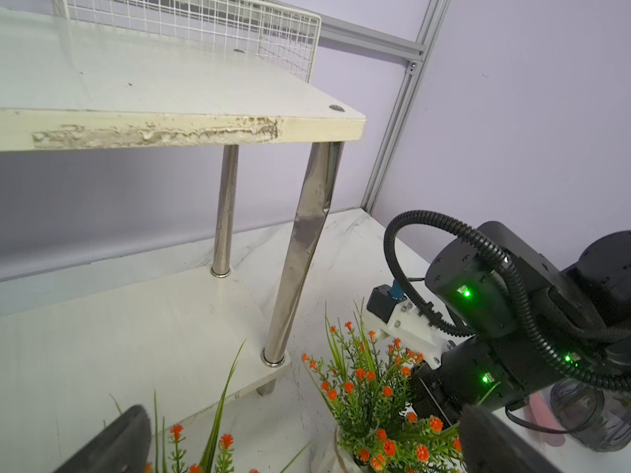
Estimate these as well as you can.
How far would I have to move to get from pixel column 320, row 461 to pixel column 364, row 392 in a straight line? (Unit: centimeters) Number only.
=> 13.1
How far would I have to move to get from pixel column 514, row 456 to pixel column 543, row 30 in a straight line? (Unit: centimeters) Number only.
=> 75.4
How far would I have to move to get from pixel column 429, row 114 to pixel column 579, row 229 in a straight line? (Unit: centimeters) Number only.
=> 39.1
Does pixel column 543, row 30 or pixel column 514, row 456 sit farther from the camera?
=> pixel column 543, row 30
